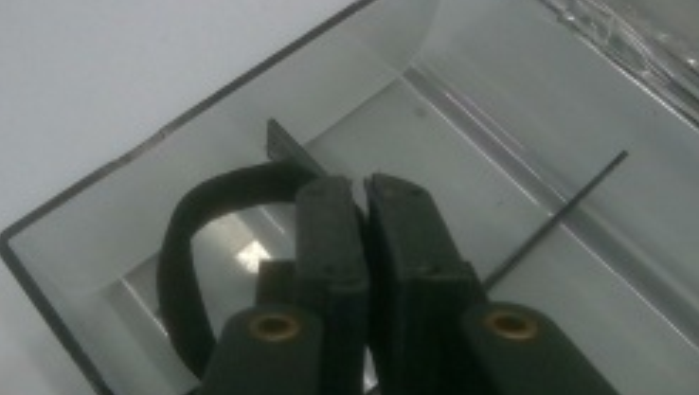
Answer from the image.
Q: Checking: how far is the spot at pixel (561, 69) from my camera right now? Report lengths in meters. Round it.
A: 0.15 m.
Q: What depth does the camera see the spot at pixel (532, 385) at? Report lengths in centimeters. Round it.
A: 6 cm.
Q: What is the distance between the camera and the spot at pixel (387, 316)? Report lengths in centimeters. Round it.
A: 8 cm.
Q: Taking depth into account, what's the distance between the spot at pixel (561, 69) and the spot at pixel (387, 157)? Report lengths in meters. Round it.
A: 0.05 m.
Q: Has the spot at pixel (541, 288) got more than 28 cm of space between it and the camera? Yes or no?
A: No.
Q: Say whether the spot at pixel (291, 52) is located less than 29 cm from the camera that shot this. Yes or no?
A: Yes.
